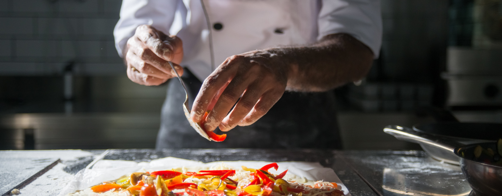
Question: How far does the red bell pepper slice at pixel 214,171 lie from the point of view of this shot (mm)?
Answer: 672 mm from the camera.

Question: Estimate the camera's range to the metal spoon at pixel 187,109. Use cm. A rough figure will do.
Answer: Looks like 63 cm.

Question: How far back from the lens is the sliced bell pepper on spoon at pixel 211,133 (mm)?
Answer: 617 mm.

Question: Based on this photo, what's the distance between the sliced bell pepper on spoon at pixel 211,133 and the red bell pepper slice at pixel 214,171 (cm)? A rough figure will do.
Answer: Around 9 cm, point to point.

